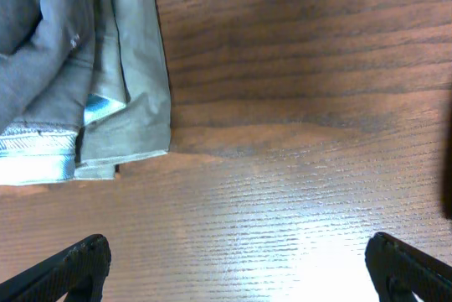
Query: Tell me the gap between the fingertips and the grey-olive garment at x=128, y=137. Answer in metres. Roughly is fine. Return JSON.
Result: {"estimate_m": 0.11}
